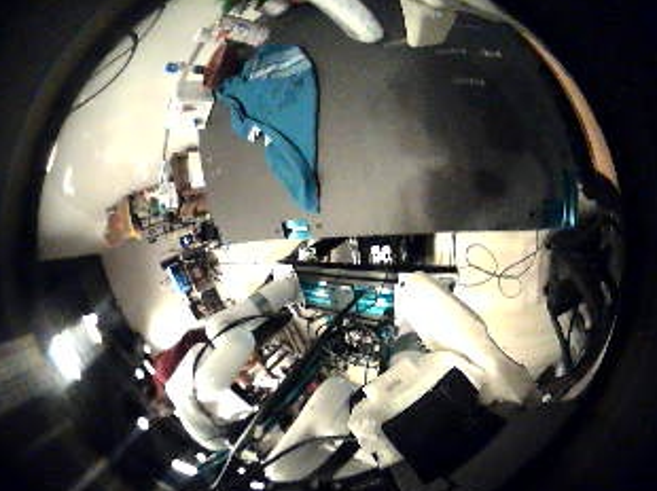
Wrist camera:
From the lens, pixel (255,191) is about 41 centimeters away.
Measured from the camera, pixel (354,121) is 21 centimeters away.
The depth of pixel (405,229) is 23 centimeters.
